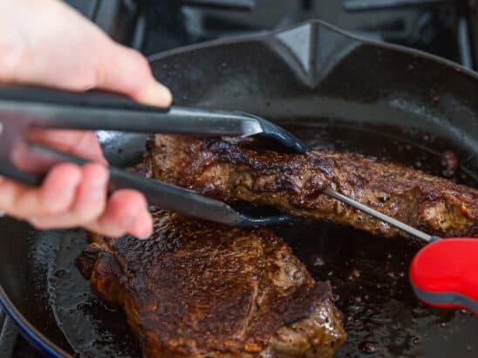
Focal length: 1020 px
- How far should the jaws open to grab the metal probe tip located at (380, 216)?
- 0.3 cm
